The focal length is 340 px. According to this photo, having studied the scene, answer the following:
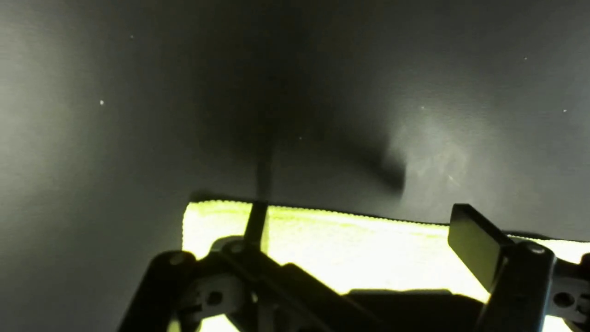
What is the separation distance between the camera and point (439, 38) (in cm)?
16.0

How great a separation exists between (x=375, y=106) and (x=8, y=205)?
182mm

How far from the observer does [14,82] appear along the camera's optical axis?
144 mm

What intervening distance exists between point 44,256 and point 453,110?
220 millimetres

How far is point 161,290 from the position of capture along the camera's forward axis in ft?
0.304

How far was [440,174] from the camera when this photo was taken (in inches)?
7.25

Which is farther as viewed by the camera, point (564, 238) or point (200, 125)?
point (564, 238)

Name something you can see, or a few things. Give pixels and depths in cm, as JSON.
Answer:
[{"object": "cloth", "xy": [360, 257], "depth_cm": 19.5}]

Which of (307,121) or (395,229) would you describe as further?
(395,229)

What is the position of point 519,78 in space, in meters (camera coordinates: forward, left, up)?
(0.172, -0.113, 0.045)

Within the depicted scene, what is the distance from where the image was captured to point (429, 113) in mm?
172

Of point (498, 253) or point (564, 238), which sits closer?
point (498, 253)

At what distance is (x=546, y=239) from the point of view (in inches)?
8.30

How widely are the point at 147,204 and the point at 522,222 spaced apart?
21.3 centimetres

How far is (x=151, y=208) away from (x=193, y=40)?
0.274 feet

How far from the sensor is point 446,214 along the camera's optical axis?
19.3 centimetres

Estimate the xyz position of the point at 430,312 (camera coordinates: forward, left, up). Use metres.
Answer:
(0.088, -0.035, -0.038)

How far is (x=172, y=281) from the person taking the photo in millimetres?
96
